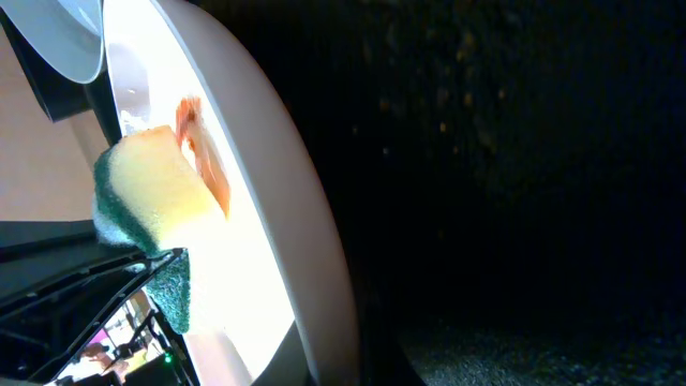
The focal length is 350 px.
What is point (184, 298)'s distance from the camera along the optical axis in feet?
0.517

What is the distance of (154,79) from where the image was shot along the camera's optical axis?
0.155 m

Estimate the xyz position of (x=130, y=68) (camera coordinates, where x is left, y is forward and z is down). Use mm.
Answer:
(92, 151, -54)

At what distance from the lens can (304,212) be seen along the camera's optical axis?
0.223 feet

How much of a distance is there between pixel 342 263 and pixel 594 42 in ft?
0.177

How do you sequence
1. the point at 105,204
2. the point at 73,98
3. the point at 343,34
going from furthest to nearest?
the point at 73,98, the point at 105,204, the point at 343,34

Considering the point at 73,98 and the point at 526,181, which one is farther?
the point at 73,98

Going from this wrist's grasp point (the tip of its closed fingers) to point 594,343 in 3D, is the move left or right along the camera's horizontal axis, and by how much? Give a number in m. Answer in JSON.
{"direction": "right", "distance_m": 0.043}

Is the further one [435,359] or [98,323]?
[98,323]

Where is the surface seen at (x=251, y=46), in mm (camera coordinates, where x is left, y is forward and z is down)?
(27, 105, -44)

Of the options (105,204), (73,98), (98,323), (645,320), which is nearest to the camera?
(645,320)

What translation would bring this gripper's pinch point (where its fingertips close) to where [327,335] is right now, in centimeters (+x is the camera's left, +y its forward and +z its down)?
(0.2, -2.8, -0.7)

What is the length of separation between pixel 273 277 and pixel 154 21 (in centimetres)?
10.1

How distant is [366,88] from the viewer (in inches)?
3.02

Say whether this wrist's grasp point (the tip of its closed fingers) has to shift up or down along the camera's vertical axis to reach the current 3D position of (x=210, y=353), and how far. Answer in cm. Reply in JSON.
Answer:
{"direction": "down", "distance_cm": 5.6}

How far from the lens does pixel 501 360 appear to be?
75mm

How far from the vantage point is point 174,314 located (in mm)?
161

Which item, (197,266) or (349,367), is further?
(197,266)

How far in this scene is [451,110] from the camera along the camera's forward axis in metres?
0.063

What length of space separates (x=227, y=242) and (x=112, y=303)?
0.053m

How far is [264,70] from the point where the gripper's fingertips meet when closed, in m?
0.075

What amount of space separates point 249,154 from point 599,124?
0.055m

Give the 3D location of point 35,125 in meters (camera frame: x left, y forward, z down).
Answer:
(0.628, 0.711, -0.136)

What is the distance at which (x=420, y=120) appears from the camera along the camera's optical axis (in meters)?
0.069

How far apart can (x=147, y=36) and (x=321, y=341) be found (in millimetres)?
131

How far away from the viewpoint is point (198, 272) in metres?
0.158

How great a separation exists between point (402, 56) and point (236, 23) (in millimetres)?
65
